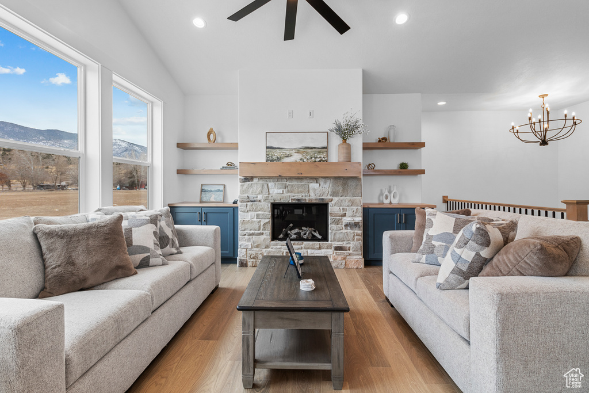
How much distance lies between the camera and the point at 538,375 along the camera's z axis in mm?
1179

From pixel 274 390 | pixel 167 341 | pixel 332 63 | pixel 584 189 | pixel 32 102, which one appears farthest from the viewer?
pixel 584 189

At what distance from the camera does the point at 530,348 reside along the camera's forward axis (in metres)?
1.17

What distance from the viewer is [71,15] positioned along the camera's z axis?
2453mm

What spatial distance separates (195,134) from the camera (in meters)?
4.79

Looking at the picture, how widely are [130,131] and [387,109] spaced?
3.85 meters

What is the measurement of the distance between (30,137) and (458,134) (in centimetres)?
631

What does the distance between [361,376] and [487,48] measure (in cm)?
406

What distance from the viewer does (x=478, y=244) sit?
1578mm

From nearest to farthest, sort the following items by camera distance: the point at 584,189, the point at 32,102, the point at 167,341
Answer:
the point at 167,341 → the point at 32,102 → the point at 584,189

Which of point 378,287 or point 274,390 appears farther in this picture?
point 378,287

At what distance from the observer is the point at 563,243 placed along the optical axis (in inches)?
54.6

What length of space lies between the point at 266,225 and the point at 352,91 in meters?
2.28

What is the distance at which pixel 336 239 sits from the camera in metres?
3.95

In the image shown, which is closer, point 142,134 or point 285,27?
point 285,27

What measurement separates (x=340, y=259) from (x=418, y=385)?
242 cm

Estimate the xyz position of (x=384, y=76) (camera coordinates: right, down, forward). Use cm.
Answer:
(133, -177, 410)

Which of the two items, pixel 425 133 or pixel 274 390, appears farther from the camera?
pixel 425 133

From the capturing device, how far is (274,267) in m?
2.27

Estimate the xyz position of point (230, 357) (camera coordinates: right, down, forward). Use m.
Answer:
(-0.42, 1.04, 1.80)

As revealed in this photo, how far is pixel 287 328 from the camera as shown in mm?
1490

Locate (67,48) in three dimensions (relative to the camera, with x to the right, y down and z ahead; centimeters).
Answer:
(-205, -134, 251)

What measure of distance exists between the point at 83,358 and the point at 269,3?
11.4ft
